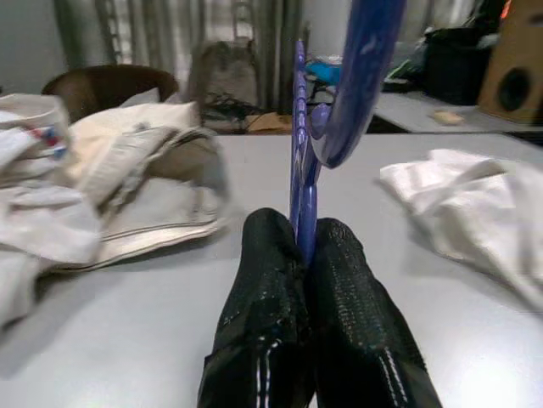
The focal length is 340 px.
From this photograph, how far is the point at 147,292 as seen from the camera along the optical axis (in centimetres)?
30.3

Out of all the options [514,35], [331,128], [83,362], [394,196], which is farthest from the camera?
[514,35]

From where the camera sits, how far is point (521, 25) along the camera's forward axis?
0.89 m

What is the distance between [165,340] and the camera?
25.6cm

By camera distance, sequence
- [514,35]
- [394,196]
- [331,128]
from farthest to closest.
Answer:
[514,35] → [394,196] → [331,128]

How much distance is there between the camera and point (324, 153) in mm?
65

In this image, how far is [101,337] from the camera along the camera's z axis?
0.26 meters

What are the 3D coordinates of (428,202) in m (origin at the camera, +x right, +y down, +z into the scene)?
(0.187, 0.003, 0.408)

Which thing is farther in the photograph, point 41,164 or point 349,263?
point 41,164

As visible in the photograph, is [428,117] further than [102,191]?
Yes

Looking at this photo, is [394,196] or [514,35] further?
[514,35]

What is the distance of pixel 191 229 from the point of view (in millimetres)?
353

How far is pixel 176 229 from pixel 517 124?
37.55 inches

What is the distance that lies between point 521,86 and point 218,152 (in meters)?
0.92

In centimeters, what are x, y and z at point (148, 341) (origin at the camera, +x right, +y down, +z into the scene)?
(-9.2, 10.5, 25.6)

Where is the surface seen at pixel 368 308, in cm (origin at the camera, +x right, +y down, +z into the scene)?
(1.8, 1.9, 6.2)

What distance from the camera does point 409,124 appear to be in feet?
2.89

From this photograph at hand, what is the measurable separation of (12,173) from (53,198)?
35 millimetres

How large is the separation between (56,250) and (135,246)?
0.07 meters

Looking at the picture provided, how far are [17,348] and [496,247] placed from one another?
0.41 metres

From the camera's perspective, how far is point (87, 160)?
1.164 ft

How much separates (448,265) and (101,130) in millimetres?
419

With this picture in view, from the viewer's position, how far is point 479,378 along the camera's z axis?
234 mm
